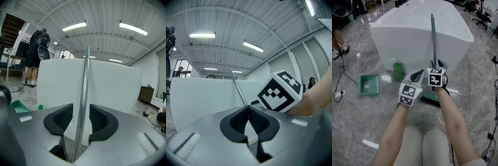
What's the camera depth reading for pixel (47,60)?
The z-distance from the camera to pixel (47,60) is 31 cm.
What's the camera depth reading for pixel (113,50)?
The z-distance from the camera to pixel (113,50) is 267 cm.
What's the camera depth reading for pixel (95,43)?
The z-distance from the camera to pixel (95,43) is 253 cm.
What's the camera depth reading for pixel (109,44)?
The z-distance from the camera to pixel (109,44) is 228 cm.
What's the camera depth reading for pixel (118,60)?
The z-distance from the camera to pixel (118,60) is 328 cm.
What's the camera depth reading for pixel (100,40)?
The z-distance from the camera to pixel (100,40) is 220 cm.
